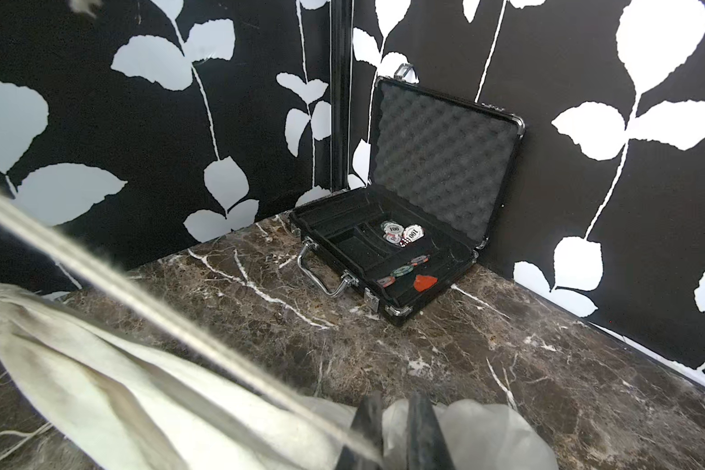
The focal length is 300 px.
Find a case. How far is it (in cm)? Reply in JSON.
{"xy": [443, 141], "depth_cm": 54.2}
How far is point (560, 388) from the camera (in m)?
0.371
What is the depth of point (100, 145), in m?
0.413
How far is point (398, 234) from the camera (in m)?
0.544
